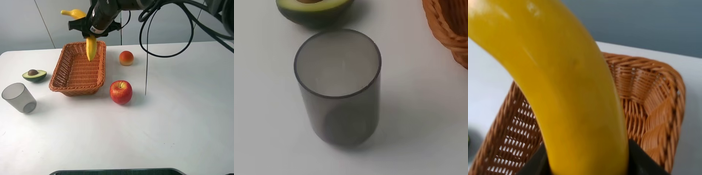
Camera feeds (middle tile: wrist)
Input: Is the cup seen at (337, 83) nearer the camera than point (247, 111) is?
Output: Yes.
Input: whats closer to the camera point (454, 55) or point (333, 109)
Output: Point (333, 109).
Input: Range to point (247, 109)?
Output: 37.8 cm.
